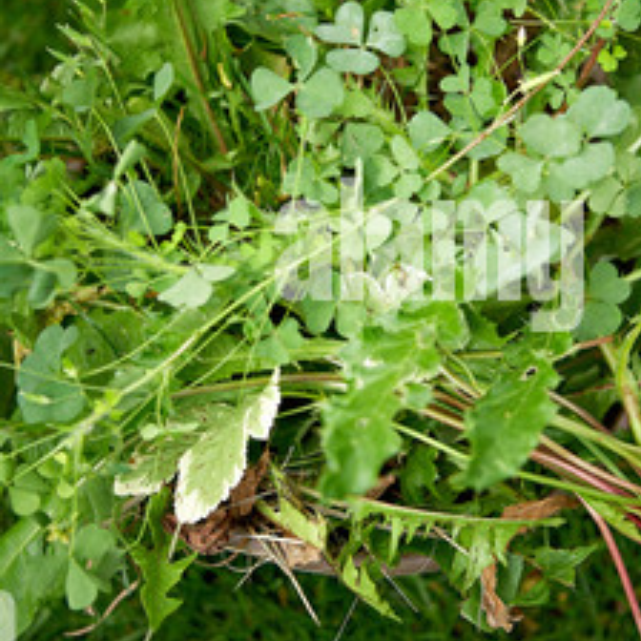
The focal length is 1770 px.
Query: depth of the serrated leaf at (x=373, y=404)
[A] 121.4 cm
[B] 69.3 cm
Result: [B] 69.3 cm
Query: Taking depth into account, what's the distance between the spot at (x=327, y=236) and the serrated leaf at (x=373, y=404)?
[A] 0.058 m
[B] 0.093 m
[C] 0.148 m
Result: [B] 0.093 m
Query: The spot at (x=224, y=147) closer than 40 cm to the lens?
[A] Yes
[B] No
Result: [B] No
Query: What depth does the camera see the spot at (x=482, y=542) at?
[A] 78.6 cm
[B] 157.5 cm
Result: [A] 78.6 cm
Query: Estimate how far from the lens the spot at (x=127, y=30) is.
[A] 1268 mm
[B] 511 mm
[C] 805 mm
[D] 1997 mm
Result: [C] 805 mm
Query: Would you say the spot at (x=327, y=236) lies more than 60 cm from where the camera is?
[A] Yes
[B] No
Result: [A] Yes
